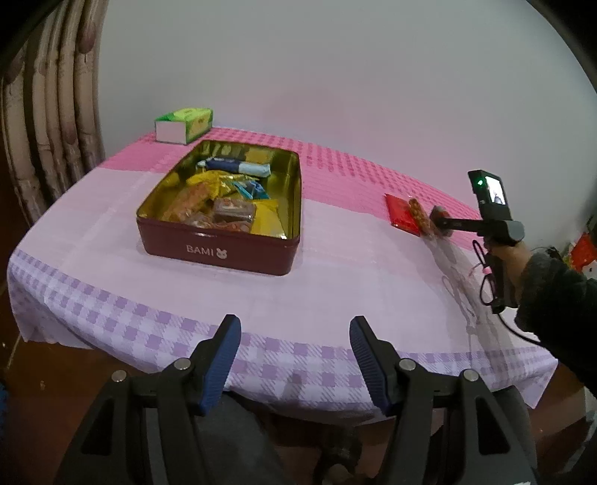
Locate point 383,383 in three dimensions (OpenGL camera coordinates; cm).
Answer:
(3.1, -4.5, -6.8)

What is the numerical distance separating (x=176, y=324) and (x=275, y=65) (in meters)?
0.591

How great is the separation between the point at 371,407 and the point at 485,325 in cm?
26.3

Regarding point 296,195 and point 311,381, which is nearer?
point 311,381

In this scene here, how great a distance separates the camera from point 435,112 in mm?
439

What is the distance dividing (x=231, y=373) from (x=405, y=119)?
2.148 feet

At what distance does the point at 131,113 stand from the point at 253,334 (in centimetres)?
80.9

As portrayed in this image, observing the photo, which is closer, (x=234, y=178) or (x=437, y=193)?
(x=234, y=178)

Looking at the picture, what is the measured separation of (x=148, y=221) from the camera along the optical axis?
0.196 meters

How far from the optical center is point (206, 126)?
1.622 feet

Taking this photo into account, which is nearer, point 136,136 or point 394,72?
point 394,72

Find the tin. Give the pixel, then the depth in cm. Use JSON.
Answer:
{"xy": [220, 246], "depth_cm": 21.9}

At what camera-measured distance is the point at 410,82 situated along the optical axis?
0.400 metres

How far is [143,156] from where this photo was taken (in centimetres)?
37.4

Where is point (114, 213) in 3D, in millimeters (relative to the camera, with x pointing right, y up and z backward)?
(-262, 63, -255)

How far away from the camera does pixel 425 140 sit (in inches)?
19.87

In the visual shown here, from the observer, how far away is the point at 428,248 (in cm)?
36.2

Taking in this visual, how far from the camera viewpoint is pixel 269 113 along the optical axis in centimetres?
52.0
